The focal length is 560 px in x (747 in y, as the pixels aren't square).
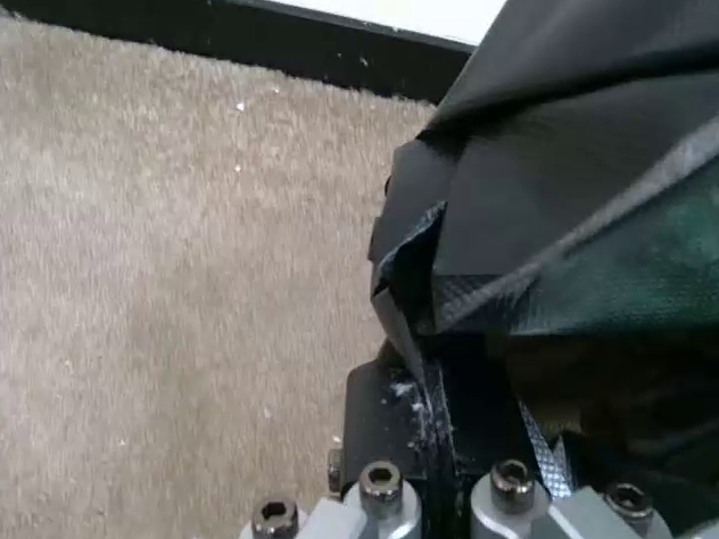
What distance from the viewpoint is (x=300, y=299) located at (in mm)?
424

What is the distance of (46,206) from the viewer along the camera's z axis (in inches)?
17.16

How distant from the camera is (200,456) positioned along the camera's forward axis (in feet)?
1.169

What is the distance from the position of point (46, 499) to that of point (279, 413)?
0.145 meters

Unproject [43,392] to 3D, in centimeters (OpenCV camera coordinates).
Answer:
(-20.5, 6.0, 36.2)

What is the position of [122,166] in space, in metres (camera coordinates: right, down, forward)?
(-0.194, -0.063, 0.464)

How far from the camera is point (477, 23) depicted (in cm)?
51.2

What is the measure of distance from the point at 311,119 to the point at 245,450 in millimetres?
250

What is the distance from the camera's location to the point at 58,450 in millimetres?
345

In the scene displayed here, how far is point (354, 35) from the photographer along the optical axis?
52.0 centimetres

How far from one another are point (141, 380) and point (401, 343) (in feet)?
0.924

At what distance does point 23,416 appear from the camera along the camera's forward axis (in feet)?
1.158

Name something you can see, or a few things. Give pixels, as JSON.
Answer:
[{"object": "bag", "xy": [670, 185]}]

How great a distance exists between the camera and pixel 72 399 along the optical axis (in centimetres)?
36.3

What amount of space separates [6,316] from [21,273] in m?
0.028

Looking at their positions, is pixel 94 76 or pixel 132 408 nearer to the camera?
pixel 132 408

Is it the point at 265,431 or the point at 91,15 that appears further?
the point at 91,15
